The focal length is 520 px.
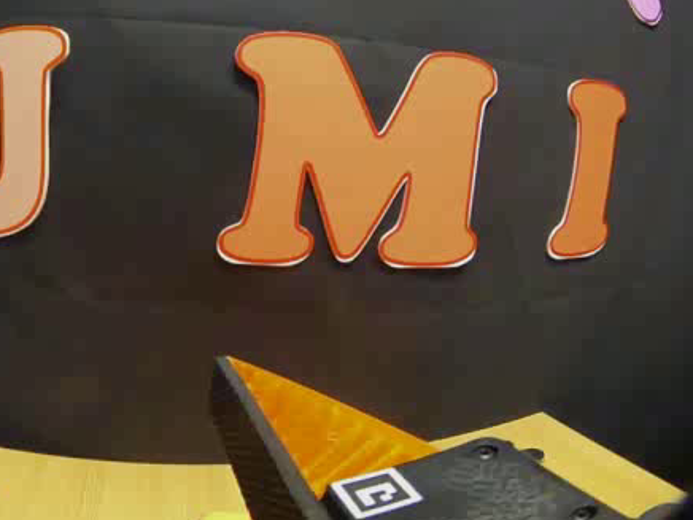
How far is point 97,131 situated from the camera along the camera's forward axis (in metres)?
0.535

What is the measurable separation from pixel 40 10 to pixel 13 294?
0.436 m

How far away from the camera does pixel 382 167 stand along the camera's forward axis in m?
0.648

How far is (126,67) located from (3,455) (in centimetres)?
67.9

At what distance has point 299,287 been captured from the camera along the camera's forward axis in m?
0.671

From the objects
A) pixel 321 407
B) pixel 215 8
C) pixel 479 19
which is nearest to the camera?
pixel 321 407

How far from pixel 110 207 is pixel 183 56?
0.233m

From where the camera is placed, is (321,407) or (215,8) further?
(215,8)

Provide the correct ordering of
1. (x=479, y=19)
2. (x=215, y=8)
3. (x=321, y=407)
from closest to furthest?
(x=321, y=407)
(x=215, y=8)
(x=479, y=19)

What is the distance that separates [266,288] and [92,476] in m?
0.410

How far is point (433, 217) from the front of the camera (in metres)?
0.688

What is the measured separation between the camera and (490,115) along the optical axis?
0.690 metres

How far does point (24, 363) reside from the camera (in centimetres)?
60.0

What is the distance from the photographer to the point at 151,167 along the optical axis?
568mm

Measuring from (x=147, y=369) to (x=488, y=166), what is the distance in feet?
1.860

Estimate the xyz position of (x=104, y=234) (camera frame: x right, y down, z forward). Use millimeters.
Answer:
(-298, -32, 579)

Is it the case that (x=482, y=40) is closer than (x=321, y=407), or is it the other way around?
(x=321, y=407)

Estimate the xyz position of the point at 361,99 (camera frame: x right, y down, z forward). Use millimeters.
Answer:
(28, -221, 621)

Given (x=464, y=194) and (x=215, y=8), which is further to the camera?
(x=464, y=194)

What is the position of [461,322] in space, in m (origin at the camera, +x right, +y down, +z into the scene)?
(0.188, 0.112, 0.784)

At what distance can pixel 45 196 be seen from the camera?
1.764 feet

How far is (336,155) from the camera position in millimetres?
627

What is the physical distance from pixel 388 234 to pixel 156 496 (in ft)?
1.688
